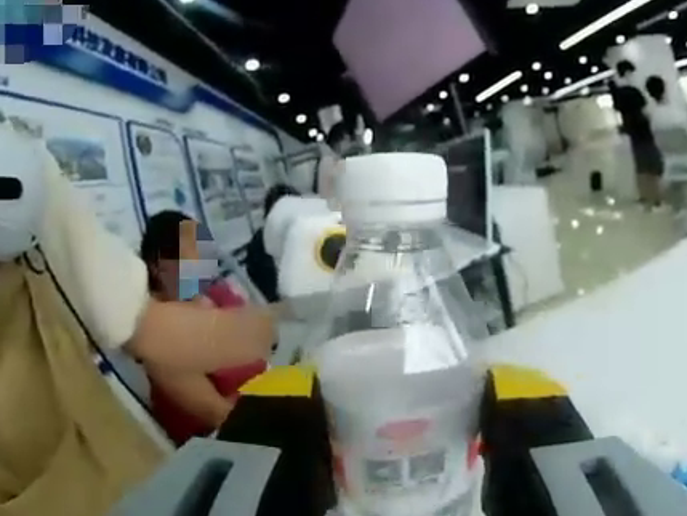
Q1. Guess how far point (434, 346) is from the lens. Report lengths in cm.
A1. 8.6 cm

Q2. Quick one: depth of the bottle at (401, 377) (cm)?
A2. 8.4 cm

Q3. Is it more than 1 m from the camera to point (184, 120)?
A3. yes

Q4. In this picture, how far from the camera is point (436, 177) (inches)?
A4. 3.5 in

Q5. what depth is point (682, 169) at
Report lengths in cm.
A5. 159.1 cm

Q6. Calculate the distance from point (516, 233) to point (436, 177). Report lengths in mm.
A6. 2041 mm

